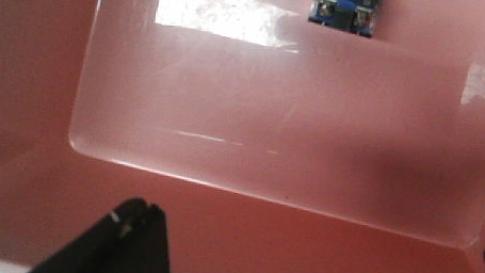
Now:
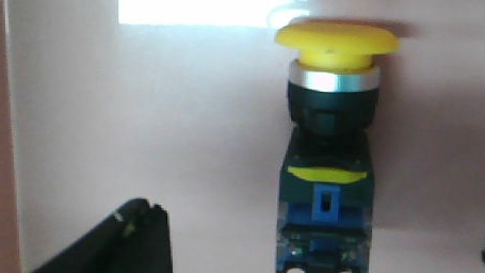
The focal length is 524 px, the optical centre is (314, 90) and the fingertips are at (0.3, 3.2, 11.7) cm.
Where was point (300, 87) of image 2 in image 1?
out of view
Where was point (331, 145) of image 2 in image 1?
out of view
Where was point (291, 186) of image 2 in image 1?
out of view
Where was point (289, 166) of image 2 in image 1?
out of view
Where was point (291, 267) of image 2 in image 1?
[318, 22]
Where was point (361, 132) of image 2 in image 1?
out of view
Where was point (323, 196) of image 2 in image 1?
out of view
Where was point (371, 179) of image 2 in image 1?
out of view
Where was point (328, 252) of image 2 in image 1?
[347, 15]
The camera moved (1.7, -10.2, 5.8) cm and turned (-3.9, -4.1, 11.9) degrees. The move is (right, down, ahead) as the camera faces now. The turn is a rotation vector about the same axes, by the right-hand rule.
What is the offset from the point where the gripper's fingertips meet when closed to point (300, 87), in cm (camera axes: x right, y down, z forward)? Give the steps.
Match in image 1: out of view, so can't triangulate
Estimated depth ≈ 15.5 cm
Right of the camera = (x - centre x) * depth / focal length = (300 - 314) * 15.5 / 524 = -0.4 cm
Down from the camera = (y - centre y) * depth / focal length = (87 - 90) * 15.5 / 524 = -0.1 cm
From the fingertips = (right, down, depth) - fingertips = (-0.4, -0.1, 15.5) - (0.3, 3.2, 11.7) = (-0.7, -3.3, 3.8) cm
If I closed now, would that point be between the fingertips? no
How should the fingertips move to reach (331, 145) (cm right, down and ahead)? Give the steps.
Match in image 1: out of view, so can't triangulate
Estimated depth ≈ 15.6 cm
Right of the camera = (x - centre x) * depth / focal length = (331 - 314) * 15.6 / 524 = 0.5 cm
Down from the camera = (y - centre y) * depth / focal length = (145 - 90) * 15.6 / 524 = 1.6 cm
From the fingertips = (right, down, depth) - fingertips = (0.5, 1.6, 15.6) - (0.3, 3.2, 11.7) = (0.2, -1.6, 3.9) cm
If I closed now, would that point be between the fingertips? no
